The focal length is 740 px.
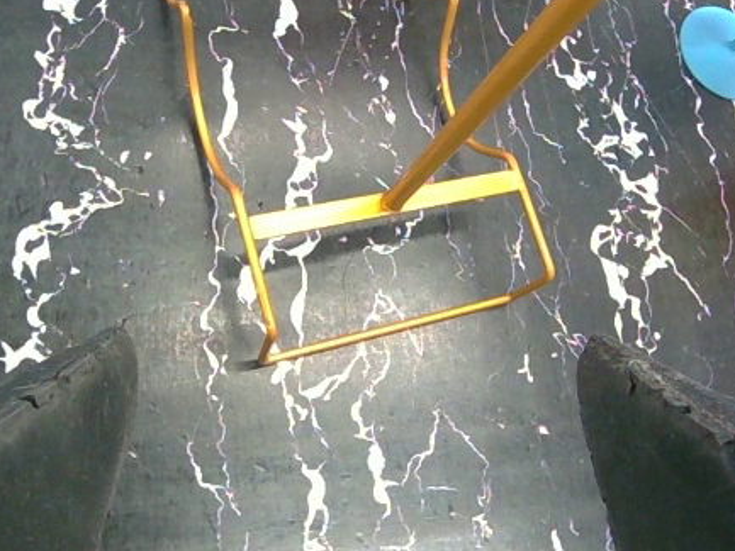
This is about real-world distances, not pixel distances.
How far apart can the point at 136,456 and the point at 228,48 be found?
0.737 feet

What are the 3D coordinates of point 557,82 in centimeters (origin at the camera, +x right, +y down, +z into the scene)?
(12.2, -12.5, 46.9)

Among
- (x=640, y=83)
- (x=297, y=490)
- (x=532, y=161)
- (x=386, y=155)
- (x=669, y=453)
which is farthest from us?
(x=640, y=83)

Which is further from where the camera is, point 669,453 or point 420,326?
point 420,326

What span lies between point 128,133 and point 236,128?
0.057 m

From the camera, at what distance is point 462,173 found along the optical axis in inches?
17.01

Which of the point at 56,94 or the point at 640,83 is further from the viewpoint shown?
the point at 640,83

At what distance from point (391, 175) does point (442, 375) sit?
0.116 metres

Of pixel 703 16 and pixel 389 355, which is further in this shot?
pixel 703 16

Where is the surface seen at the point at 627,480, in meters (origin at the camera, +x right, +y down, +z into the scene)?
(0.043, 0.034, 0.121)

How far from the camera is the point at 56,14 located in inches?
15.19

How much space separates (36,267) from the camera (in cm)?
35.2

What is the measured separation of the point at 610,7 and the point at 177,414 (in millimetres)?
388

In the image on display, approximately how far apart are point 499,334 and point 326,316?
0.100m

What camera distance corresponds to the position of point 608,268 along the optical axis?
444 millimetres

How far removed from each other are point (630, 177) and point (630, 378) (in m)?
0.376

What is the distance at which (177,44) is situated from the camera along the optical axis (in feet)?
1.316

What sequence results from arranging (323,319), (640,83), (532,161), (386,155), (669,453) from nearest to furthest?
(669,453) < (323,319) < (386,155) < (532,161) < (640,83)

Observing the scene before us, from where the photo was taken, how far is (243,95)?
405mm

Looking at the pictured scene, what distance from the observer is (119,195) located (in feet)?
1.220

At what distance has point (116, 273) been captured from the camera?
14.25 inches

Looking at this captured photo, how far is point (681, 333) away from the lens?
1.468ft

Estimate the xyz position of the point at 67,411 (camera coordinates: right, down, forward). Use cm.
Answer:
(-4.7, 2.1, 11.4)
